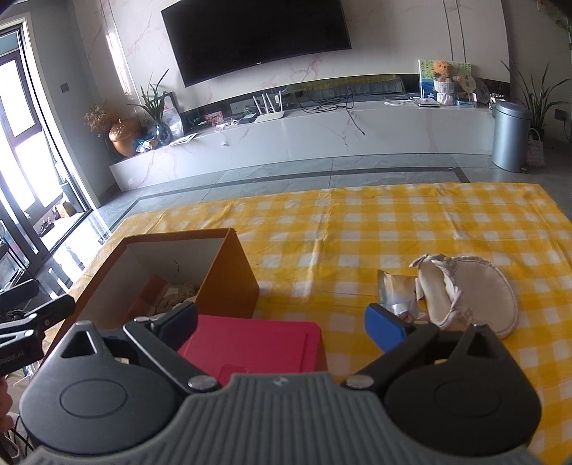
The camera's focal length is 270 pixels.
Pixel <344, 211> is at a depth of 1.6 feet.
The cream pouch located at <472, 290> is at a depth of 0.9 feet.
Pixel <172, 53> is at a depth of 5.1 feet.
Pixel <202, 123> is at a depth of 6.5 feet.
Pixel <205, 324> is at a depth of 0.7 feet.
Pixel <442, 142> is at a depth of 4.5 feet.
The distance from pixel <172, 53> to the cream pouch located at <472, 290> is 7.4 feet.
